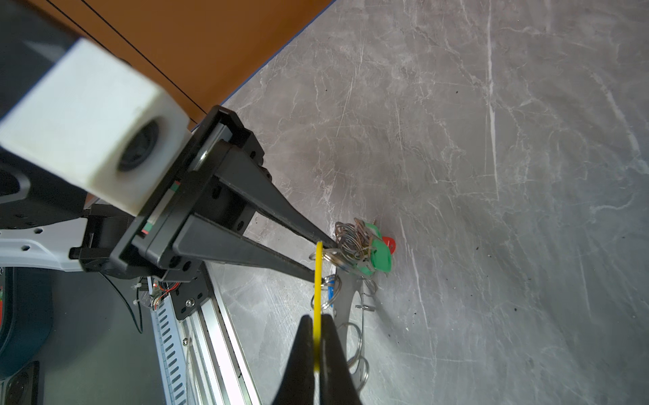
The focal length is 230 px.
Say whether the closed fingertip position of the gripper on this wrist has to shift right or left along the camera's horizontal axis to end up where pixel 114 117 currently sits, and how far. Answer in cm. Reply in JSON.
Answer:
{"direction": "left", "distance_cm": 4.9}

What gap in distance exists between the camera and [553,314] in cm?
22.7

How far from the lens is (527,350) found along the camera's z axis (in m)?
0.224

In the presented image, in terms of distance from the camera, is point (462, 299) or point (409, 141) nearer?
point (462, 299)

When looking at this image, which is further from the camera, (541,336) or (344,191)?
(344,191)

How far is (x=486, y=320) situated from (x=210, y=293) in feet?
1.214

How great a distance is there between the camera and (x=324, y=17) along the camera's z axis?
0.504 metres

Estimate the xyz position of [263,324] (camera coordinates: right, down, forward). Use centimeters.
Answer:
(-7.6, 16.9, 32.1)

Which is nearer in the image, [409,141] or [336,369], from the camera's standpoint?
[336,369]

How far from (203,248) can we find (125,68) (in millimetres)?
82

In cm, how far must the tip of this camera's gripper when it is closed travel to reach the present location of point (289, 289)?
24.5

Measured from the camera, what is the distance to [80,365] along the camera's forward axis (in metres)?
0.402

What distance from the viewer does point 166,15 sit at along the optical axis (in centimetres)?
41.9

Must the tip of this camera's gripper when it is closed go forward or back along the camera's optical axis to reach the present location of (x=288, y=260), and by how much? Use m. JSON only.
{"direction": "forward", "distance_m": 0.032}

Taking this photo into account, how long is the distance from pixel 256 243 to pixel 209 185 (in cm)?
3.9

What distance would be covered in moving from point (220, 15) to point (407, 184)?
47.6cm

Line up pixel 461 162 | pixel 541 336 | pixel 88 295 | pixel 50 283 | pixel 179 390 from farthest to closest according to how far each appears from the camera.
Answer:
pixel 50 283 > pixel 88 295 > pixel 179 390 > pixel 461 162 > pixel 541 336

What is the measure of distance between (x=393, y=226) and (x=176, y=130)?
0.914ft

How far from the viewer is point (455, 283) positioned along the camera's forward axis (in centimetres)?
26.2

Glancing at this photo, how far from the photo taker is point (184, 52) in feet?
1.545

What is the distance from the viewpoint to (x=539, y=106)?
29.5 cm

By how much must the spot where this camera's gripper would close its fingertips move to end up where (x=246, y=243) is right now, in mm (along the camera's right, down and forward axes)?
(-36, -27, 27)

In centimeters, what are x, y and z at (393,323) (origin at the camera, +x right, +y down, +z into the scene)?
(9.1, 14.1, 26.9)

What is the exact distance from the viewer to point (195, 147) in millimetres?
134

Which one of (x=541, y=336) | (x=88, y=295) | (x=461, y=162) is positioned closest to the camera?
(x=541, y=336)

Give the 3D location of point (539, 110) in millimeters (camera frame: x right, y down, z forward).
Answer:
(287, -104, 294)

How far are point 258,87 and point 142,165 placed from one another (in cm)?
47.9
